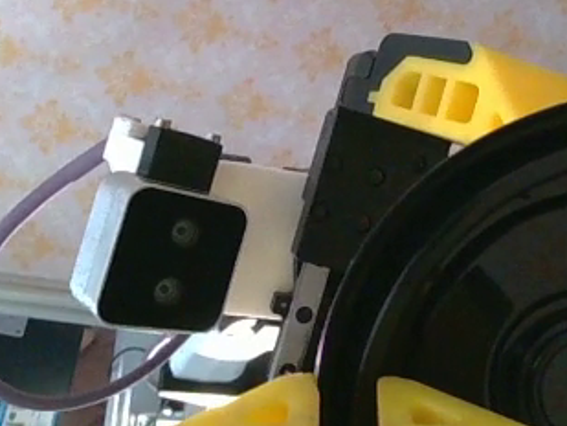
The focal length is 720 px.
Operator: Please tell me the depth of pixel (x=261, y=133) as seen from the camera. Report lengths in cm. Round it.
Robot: about 76 centimeters
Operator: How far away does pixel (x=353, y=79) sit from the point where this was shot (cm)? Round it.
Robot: about 22 centimeters
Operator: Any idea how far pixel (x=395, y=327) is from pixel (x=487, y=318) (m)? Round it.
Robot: about 0.02 meters
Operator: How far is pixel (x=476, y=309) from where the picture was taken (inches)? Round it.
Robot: about 4 inches
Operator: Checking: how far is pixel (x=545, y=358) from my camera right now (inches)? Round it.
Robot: about 4 inches
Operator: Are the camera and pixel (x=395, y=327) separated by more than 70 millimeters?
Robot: yes
